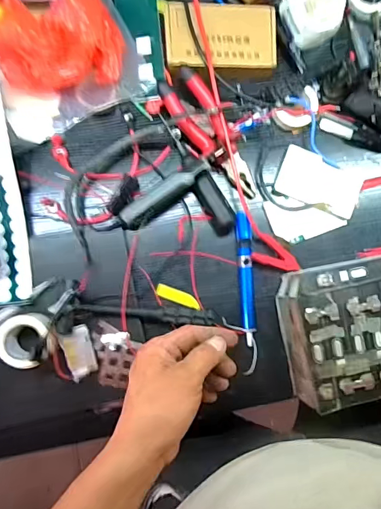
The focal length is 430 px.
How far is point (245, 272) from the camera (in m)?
0.60
